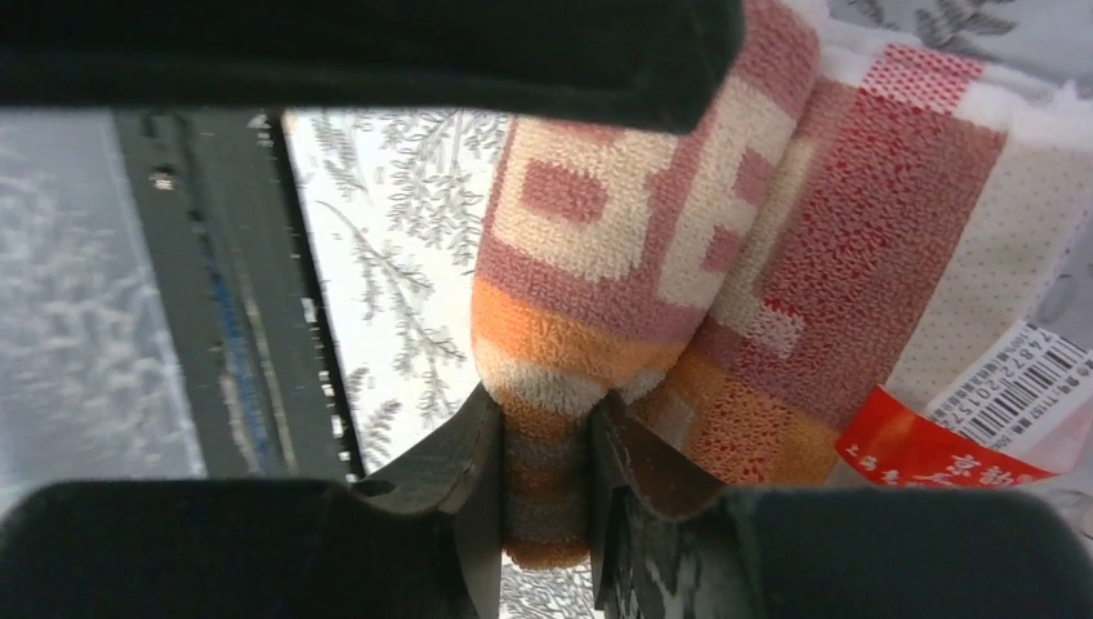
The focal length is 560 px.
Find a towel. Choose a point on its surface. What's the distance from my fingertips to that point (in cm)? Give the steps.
Where the fingertips would meet: at (548, 381), depth: about 14.9 cm
Towel: at (749, 270), depth: about 11.6 cm
Forward = object depth - fingertip depth = 11.6 - 14.9 = -3.3 cm
Right of the fingertips: about 4.2 cm
Down from the fingertips: about -2.7 cm
Total distance = sqrt(forward^2 + right^2 + down^2) = sqrt((-3.3)^2 + 4.2^2 + (-2.7)^2) = 6.0 cm
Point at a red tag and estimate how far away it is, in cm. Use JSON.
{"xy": [897, 448], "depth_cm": 10.0}
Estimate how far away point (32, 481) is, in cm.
45.3
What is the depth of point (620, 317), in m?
0.106
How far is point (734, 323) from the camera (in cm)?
12.0
